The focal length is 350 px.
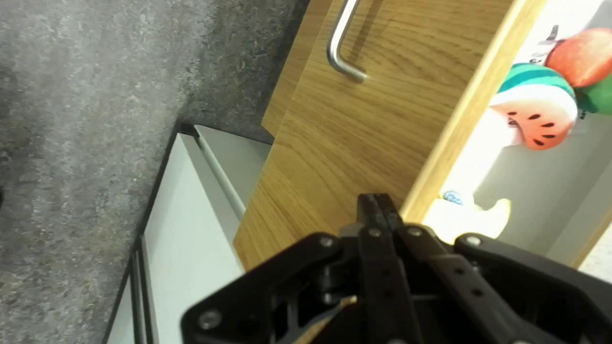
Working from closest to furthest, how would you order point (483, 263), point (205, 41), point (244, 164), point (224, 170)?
point (483, 263), point (224, 170), point (244, 164), point (205, 41)

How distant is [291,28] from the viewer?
934 millimetres

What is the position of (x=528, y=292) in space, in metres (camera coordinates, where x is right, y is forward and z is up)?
(0.066, 0.104, -0.036)

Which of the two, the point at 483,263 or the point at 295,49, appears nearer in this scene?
the point at 483,263

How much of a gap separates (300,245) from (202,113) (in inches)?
33.99

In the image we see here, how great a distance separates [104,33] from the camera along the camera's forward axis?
2.527 ft

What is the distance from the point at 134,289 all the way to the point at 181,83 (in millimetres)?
493

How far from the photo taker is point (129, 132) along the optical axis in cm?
86.3

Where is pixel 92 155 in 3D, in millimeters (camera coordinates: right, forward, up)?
(-520, 849, 41)

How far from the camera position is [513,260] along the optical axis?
0.11 meters

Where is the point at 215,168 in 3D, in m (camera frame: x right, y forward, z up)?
(-0.185, 0.708, 0.008)

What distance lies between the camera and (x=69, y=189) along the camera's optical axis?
85.6cm

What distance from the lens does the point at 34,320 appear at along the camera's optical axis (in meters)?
0.94

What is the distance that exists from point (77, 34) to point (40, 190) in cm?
37.5

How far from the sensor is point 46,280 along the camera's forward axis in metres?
0.91

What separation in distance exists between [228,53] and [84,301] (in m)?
0.79

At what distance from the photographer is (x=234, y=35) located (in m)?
0.88

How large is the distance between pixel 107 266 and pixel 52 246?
0.470 ft

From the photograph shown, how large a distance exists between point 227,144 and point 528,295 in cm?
80.8

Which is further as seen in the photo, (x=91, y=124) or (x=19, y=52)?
(x=91, y=124)

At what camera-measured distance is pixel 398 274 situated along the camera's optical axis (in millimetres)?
96

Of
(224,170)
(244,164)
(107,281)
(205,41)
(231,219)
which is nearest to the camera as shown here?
(231,219)
